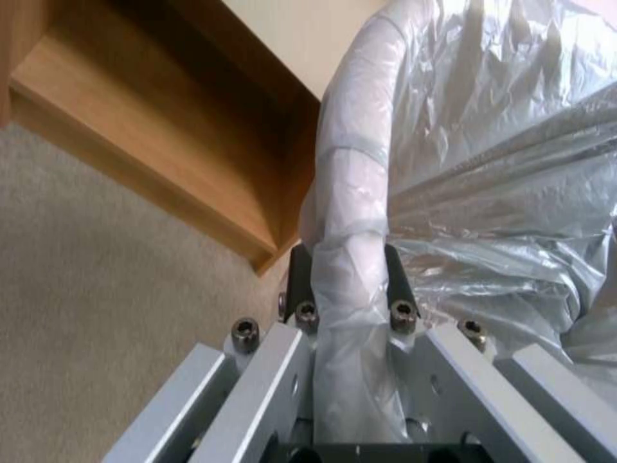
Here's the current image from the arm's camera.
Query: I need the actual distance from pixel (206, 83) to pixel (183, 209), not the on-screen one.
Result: 19.2 cm
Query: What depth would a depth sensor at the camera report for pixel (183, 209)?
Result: 47.4 cm
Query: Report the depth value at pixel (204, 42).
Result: 60.0 cm
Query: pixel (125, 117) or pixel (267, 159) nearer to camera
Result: Pixel (125, 117)
